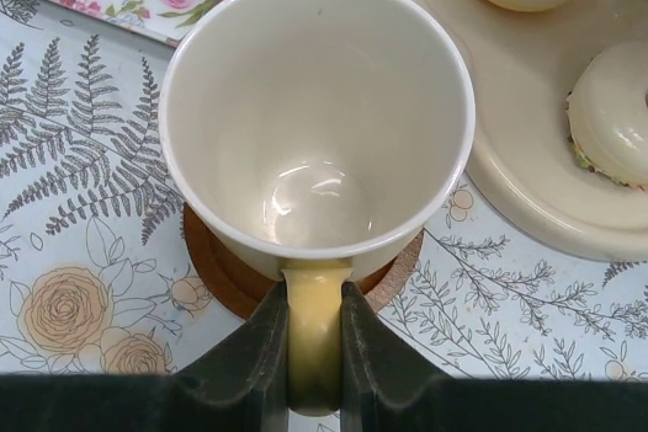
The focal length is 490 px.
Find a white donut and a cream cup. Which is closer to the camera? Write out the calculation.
White donut: pixel (641, 116), depth ≈ 21.2 cm
Cream cup: pixel (318, 116), depth ≈ 17.4 cm
Comparison: 17.4 < 21.2
Answer: cream cup
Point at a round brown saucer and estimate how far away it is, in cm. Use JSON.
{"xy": [222, 278], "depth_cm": 21.3}
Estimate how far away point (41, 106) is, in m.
0.238
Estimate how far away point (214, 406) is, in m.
0.043
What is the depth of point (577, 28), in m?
0.256
